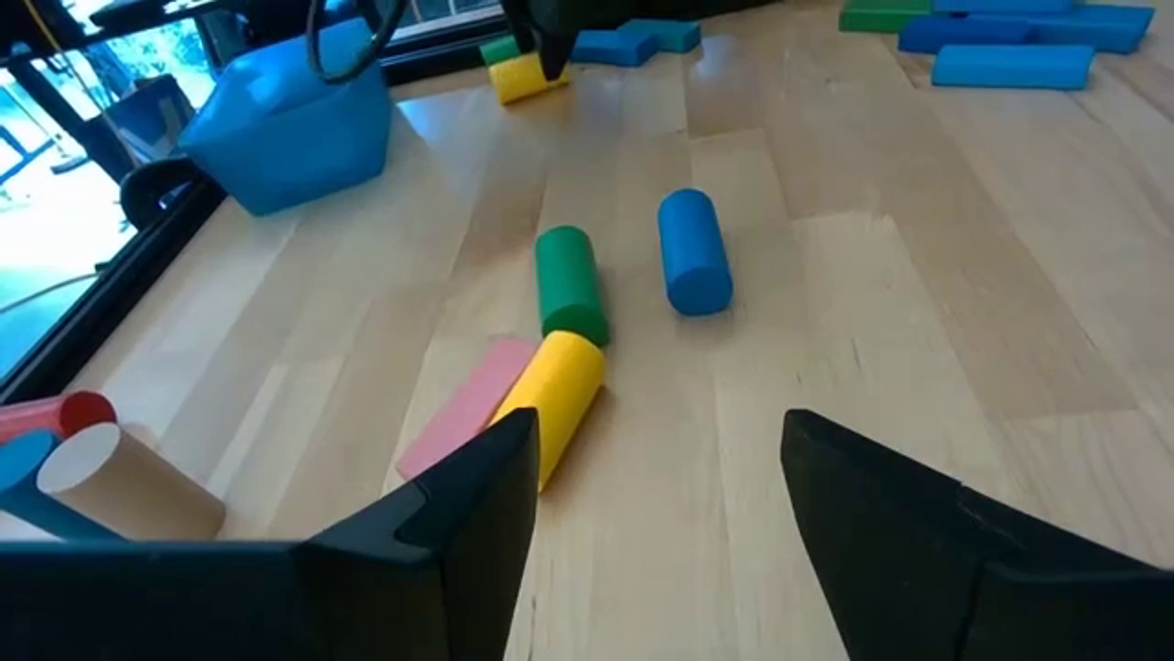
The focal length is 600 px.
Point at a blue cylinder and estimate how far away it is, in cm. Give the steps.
Location: (694, 252)
Opposite edges: (662, 256), (726, 247)
Span in the image = sqrt((726 - 662)^2 + (256 - 247)^2) = 65 px
Physical span: about 2.9 cm
Depth = focal length * physical span / span in the image = 600 * 2.9 / 65 = 26.8 cm
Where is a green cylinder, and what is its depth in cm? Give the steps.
Location: (571, 278)
Opposite edges: (537, 292), (601, 283)
Span in the image = sqrt((601 - 537)^2 + (292 - 283)^2) = 65 px
Physical span: about 3.0 cm
Depth = focal length * physical span / span in the image = 600 * 3.0 / 65 = 27.7 cm
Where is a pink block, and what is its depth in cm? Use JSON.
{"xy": [466, 414], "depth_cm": 24.8}
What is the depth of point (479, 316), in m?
0.31
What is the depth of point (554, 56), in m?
0.43
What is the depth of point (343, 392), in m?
0.30
